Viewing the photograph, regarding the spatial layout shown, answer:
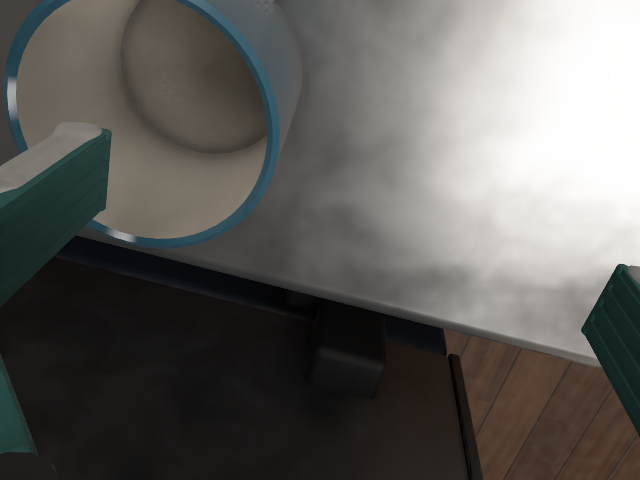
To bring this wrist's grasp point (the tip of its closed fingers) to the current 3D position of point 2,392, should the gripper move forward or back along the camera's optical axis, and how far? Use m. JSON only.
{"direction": "back", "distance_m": 0.093}

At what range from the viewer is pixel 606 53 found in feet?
0.840

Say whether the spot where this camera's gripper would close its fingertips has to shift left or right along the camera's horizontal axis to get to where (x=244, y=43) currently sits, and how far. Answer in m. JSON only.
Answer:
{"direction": "left", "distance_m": 0.033}

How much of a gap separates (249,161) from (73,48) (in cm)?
8.0

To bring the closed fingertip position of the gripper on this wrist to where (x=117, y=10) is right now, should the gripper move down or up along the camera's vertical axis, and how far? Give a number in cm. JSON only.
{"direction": "up", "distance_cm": 9.0}

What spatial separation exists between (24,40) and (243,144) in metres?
0.114

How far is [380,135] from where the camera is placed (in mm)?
281

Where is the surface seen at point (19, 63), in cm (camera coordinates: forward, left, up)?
(18.7, 9.4, 5.5)

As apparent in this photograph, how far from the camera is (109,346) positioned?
2.027ft

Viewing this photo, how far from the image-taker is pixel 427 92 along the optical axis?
27.0 centimetres

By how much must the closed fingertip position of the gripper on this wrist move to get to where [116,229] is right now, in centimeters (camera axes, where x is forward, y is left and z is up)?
(4.1, 8.3, 0.2)

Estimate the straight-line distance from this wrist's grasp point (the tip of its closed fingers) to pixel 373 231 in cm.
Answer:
13.3

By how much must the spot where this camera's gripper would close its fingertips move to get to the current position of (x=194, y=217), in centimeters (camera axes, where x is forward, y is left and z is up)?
(5.2, 5.8, 0.6)

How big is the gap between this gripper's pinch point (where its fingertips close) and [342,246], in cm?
13.8

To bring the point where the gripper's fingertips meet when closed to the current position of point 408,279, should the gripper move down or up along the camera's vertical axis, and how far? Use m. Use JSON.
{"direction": "down", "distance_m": 0.023}

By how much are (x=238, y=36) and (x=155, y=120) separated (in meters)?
0.116

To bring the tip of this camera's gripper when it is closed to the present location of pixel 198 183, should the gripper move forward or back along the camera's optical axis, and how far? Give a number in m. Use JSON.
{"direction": "forward", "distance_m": 0.083}

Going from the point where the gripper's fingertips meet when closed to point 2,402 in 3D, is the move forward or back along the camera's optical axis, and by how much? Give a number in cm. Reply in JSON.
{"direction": "back", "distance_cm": 9.4}

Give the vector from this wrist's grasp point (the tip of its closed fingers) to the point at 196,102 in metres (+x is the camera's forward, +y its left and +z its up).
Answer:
(0.103, 0.067, 0.061)

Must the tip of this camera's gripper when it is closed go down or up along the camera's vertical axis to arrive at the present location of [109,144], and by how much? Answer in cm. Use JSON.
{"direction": "up", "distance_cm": 2.4}
